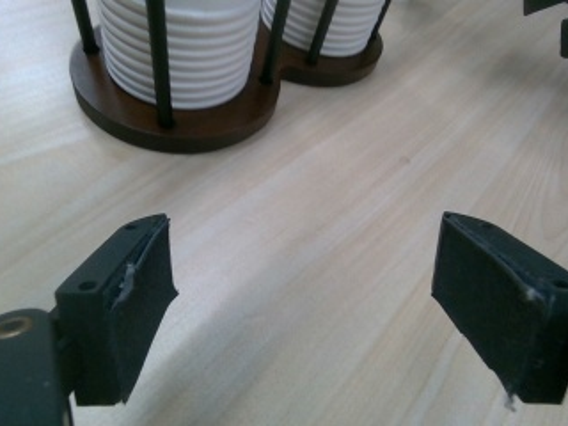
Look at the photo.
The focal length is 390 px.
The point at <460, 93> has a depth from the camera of 27.5 centimetres.
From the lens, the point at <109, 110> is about 17.2 centimetres away.
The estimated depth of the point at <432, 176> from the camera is 21.4 centimetres.
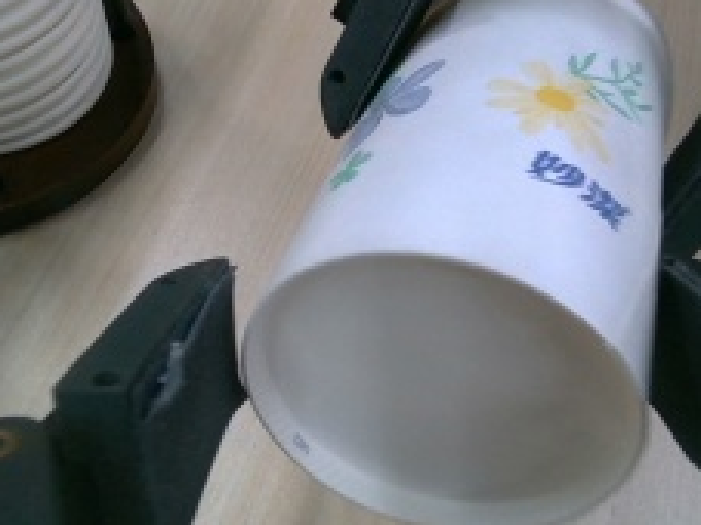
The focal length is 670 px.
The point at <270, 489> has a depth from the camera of 16.1 centimetres.
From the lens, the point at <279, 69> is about 22.6 centimetres away.
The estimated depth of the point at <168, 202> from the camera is 19.5 centimetres.
